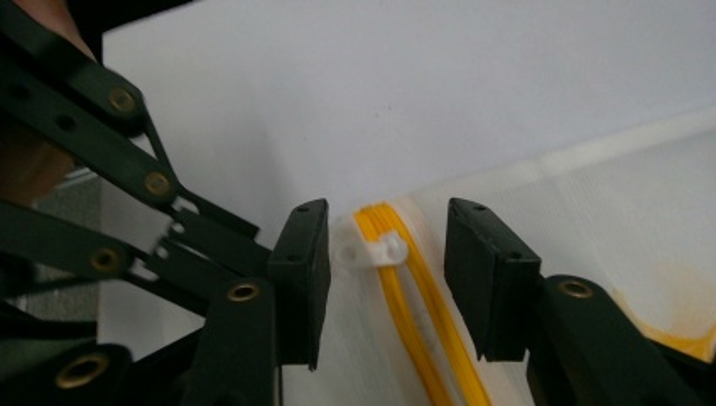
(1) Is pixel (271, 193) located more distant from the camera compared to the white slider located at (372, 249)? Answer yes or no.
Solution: Yes
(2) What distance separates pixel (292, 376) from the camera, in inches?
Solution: 5.2 in
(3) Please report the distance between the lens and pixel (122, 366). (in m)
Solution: 0.055 m
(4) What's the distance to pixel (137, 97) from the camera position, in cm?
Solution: 9.3 cm
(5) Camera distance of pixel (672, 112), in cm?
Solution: 16.8 cm
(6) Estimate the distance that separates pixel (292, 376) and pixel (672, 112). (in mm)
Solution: 202 mm
